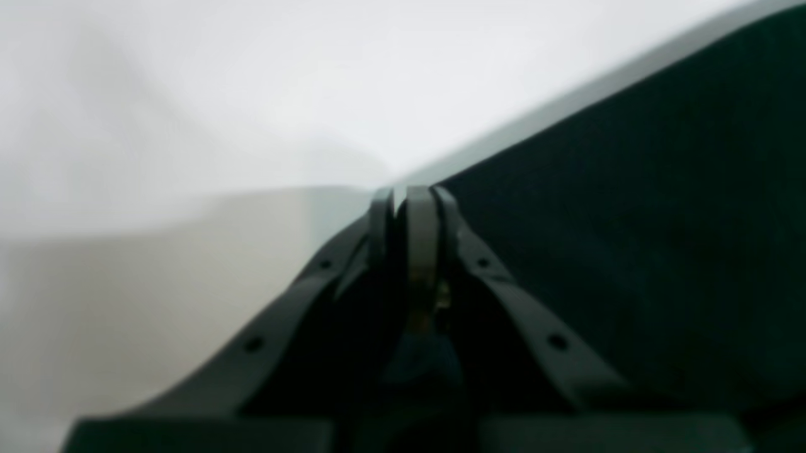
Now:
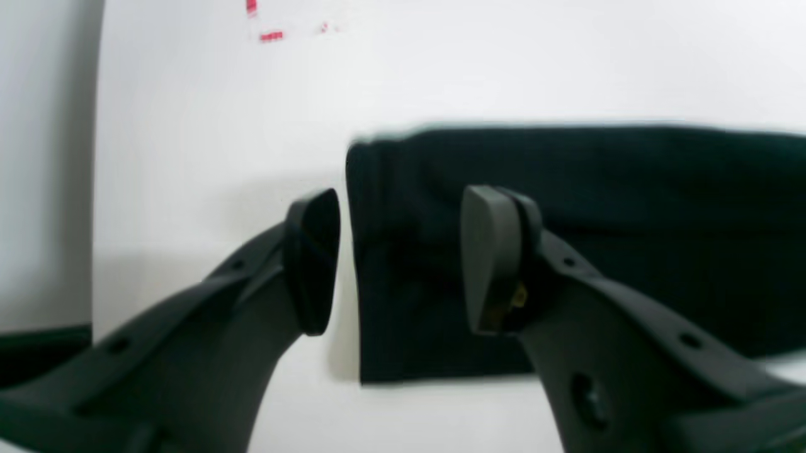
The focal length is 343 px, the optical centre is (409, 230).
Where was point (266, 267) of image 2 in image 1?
on the gripper
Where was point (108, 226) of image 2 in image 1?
out of view
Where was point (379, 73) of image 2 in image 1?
[170, 26]
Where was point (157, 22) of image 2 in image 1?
out of view
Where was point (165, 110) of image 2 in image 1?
out of view
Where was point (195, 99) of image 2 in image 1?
out of view
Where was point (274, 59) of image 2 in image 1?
out of view
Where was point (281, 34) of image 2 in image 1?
out of view
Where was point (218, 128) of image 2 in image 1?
out of view
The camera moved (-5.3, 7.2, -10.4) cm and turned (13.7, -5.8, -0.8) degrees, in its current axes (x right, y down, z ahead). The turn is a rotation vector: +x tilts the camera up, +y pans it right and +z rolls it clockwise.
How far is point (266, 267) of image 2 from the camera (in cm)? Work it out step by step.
Match in image 1: it moves with the camera, so can't triangulate
Depth ≈ 8.3 cm
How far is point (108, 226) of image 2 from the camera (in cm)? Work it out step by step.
Match in image 1: out of view, so can't triangulate
Depth ≈ 27.0 cm
